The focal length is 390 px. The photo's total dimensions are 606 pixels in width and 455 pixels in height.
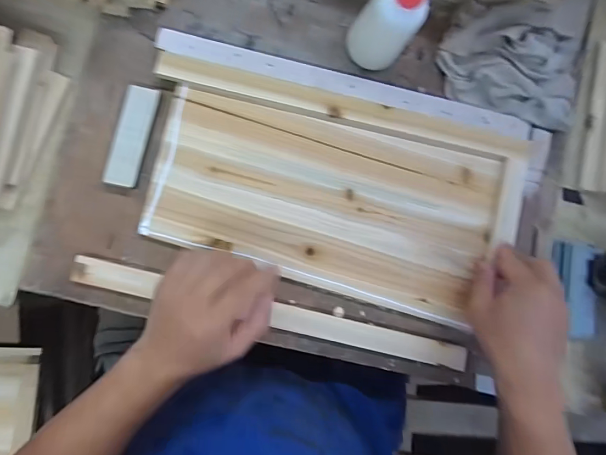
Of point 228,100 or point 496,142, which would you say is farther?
point 496,142

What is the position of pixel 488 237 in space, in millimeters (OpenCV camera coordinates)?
(223, 12, 495)

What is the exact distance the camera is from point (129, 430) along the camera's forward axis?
0.340 meters

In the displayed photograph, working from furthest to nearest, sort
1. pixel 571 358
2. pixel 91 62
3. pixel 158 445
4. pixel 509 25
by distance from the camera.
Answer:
pixel 571 358, pixel 509 25, pixel 91 62, pixel 158 445

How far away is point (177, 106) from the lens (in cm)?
42.8

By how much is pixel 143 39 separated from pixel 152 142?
0.398ft

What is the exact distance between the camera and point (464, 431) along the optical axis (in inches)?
38.90

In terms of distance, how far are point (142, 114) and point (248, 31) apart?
0.526 ft

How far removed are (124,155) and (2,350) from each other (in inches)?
18.41

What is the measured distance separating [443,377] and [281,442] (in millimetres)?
234

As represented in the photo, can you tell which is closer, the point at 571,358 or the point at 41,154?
the point at 41,154

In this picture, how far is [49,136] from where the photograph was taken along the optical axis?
0.409 m

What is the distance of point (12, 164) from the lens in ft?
1.266

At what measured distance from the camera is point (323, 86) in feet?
1.502

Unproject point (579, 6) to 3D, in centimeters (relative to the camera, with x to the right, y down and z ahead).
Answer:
(35.0, -28.1, 52.8)

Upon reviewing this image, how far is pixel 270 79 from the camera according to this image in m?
0.453

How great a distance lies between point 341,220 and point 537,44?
0.313 metres

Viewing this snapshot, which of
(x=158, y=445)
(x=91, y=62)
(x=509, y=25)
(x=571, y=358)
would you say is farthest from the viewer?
(x=571, y=358)

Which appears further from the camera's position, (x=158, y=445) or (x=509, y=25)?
(x=509, y=25)

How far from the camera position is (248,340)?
363 millimetres

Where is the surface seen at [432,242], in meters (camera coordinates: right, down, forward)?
(0.149, 0.018, 0.470)

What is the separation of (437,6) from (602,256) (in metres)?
0.372

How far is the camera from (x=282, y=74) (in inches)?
17.91
